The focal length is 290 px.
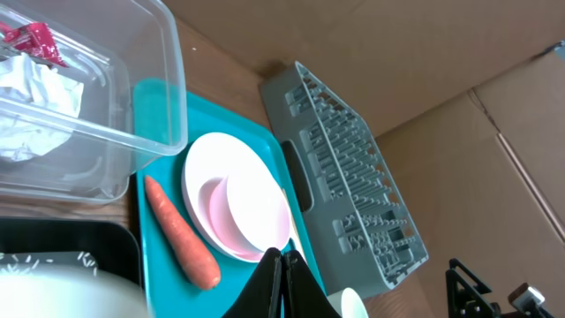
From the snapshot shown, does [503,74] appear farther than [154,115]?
Yes

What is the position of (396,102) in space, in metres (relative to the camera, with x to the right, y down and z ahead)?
(0.396, -0.199, 1.000)

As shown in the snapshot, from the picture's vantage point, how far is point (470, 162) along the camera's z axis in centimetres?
103.3

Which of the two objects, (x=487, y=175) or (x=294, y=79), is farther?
(x=487, y=175)

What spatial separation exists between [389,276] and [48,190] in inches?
22.09

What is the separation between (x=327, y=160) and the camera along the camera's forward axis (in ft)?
1.783

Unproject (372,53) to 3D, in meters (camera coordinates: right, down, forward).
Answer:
(0.230, -0.273, 0.734)

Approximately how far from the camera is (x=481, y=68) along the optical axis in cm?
93.9

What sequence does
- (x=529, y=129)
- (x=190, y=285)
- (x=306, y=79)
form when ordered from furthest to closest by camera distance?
(x=529, y=129) > (x=306, y=79) > (x=190, y=285)

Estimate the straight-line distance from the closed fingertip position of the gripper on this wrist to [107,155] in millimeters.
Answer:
175

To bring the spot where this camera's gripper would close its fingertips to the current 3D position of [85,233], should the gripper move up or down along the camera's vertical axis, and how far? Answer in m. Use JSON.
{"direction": "down", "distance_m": 0.021}

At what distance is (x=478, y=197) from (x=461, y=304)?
26.76 inches

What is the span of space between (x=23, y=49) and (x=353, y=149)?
648 millimetres

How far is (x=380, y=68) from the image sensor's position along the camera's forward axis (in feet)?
2.624

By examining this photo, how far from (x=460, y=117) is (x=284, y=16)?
0.849m

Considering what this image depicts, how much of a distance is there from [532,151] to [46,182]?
123.6 centimetres

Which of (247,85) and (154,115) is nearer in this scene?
(154,115)

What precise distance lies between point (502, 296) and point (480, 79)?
0.729 meters

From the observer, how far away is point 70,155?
8.29 inches

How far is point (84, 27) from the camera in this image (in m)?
0.291

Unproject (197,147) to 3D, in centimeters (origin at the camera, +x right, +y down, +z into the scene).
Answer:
(-10.8, -1.6, 35.9)

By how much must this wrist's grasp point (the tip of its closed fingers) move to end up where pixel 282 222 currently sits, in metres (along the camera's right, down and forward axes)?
(0.000, 0.052, 0.301)

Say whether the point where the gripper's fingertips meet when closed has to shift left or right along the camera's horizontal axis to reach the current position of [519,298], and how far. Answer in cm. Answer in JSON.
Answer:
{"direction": "right", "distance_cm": 37.6}

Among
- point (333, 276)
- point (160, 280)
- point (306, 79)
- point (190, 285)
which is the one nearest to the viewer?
point (160, 280)

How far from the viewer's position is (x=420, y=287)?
101.4 cm

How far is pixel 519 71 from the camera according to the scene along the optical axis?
0.993m

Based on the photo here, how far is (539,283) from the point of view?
0.871 meters
